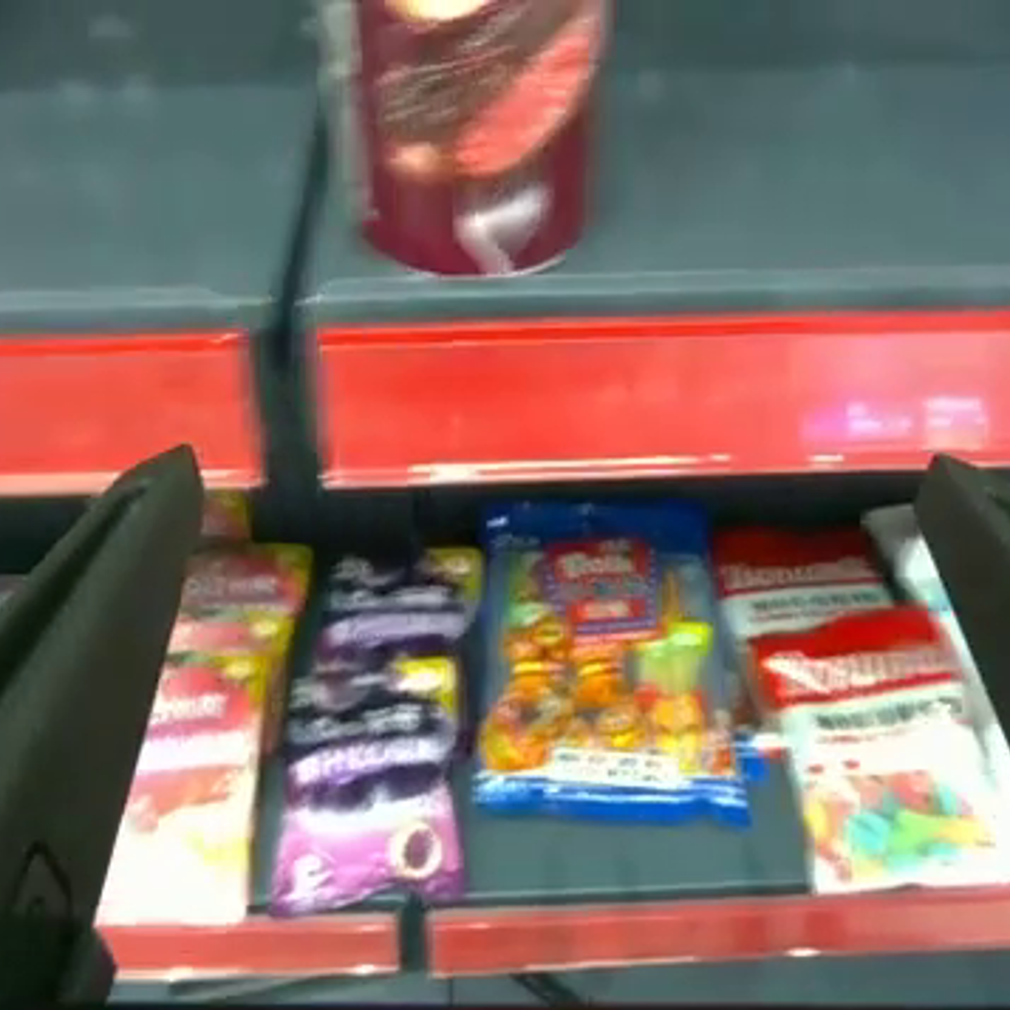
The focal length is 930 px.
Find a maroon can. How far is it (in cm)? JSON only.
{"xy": [462, 72], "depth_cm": 19.5}
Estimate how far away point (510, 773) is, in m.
0.542
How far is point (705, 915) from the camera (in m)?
0.518
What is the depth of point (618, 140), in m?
0.273
